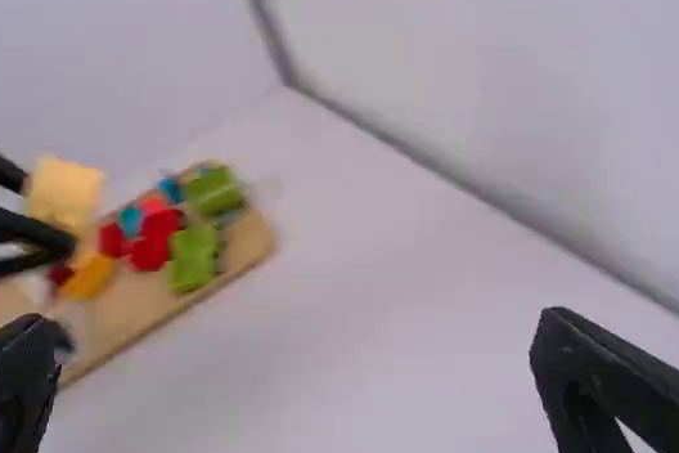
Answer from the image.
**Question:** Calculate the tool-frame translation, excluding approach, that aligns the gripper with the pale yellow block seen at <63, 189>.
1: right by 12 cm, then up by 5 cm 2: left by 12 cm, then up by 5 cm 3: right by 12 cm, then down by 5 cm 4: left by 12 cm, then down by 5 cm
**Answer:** 4

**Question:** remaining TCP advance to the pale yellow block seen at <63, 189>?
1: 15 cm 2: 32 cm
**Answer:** 1

